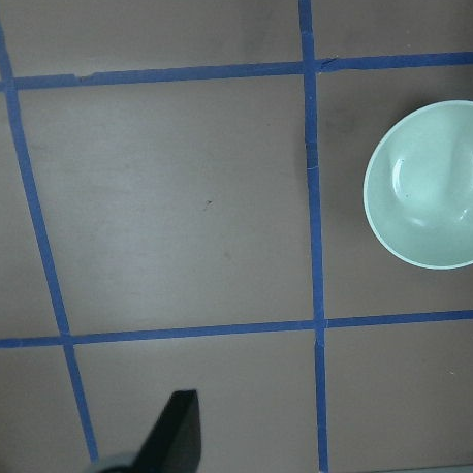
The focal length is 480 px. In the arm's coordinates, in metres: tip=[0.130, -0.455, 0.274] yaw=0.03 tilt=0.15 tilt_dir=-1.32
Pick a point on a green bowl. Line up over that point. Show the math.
Green bowl: at (450, 176)
Spot straight below the gripper: (309, 210)
Gap right in the picture ≈ 0.123 m
Gap up in the picture ≈ 0.029 m
Picture right, in the arm's axes = (cos(yaw), sin(yaw)) = (cos(0.03), sin(0.03)) = (1.000, 0.030)
Picture up, in the arm's axes = (-sin(yaw), cos(yaw)) = (-0.030, 1.000)
Move = gap right × picture right + gap up × picture up = 0.123 × (1.000, 0.030) + 0.029 × (-0.030, 1.000) = (0.122, 0.033) m
Target = tip + move = (0.130, -0.455) + (0.122, 0.033) = (0.252, -0.422) m
Length of the move = √(0.122² + 0.033²) = 0.126 m
Lined up to begin with (within 0.02 m)? 0.126 ≥ 0.02, so no
